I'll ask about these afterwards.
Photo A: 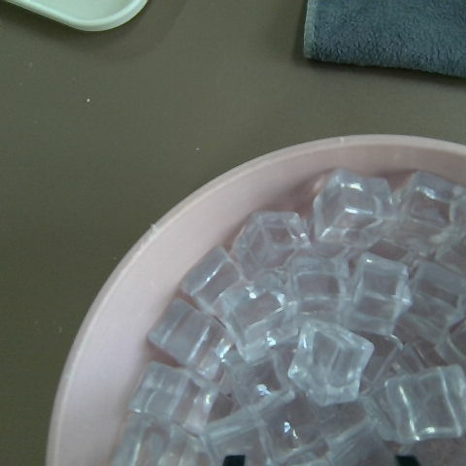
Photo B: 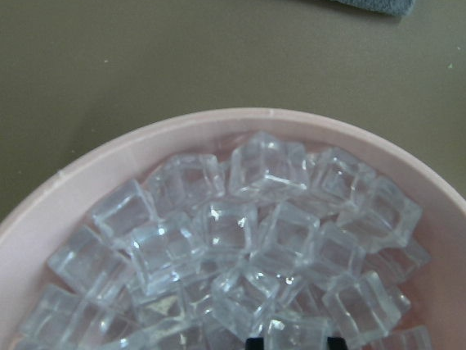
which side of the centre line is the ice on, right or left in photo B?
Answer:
left
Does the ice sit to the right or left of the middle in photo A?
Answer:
right
